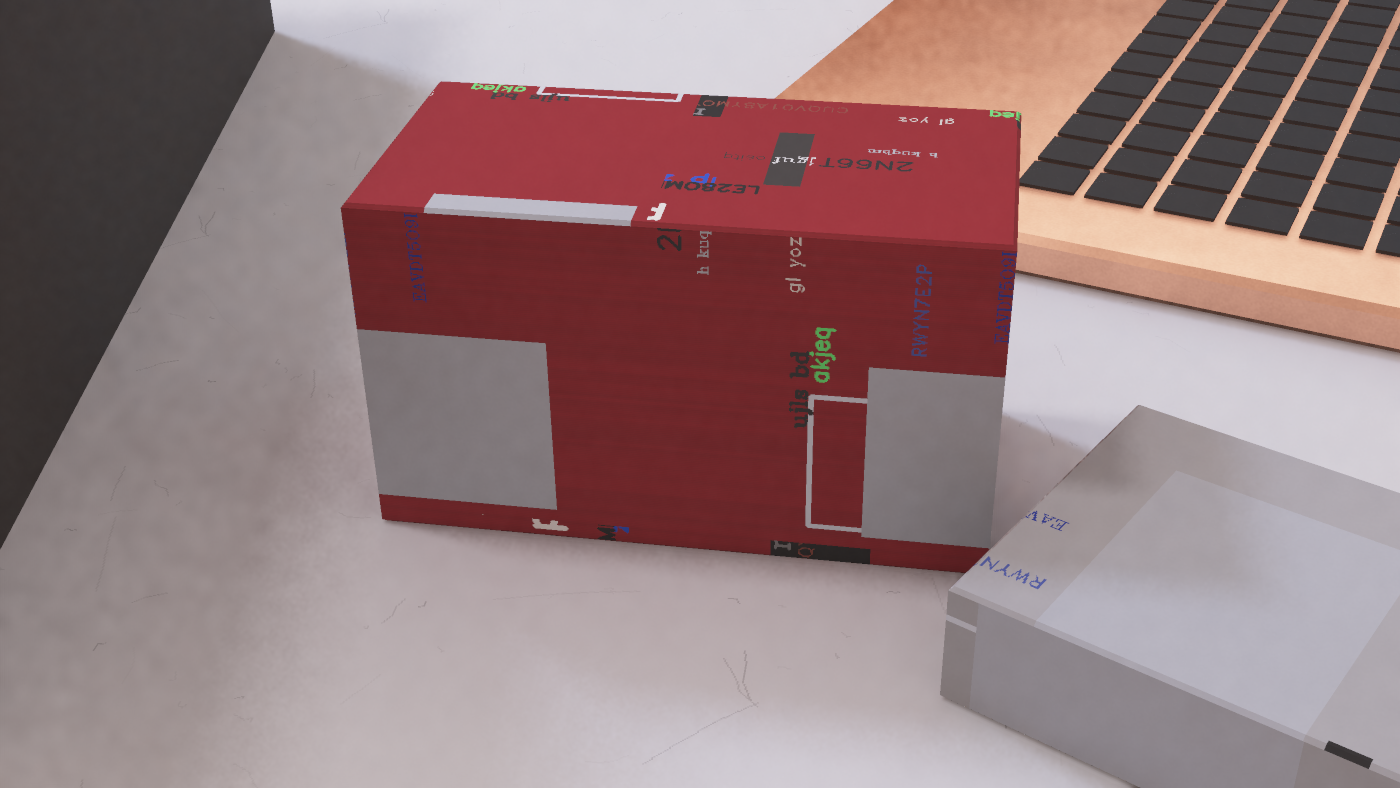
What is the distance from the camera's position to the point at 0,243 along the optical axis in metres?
0.368

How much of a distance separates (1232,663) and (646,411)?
0.121m

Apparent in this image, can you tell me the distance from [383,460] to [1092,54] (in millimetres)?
307

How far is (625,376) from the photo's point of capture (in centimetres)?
34.1

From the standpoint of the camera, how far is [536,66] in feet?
1.954

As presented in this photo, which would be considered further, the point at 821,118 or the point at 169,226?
the point at 169,226

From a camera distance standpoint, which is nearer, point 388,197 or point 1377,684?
point 1377,684

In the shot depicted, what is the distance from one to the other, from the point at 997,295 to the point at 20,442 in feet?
0.694

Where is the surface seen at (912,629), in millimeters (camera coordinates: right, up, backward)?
(41, -46, -338)

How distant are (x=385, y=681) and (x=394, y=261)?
80 millimetres

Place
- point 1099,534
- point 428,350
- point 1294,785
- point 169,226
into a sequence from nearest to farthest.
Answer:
point 1294,785, point 1099,534, point 428,350, point 169,226

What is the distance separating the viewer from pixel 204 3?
53.4cm

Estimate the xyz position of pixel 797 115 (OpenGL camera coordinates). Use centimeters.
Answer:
(2.0, 5.8, -36.5)

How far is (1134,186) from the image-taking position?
0.478 m

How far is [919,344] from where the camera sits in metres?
0.326

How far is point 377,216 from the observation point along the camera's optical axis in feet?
1.087

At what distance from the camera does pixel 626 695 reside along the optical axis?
32.3 cm
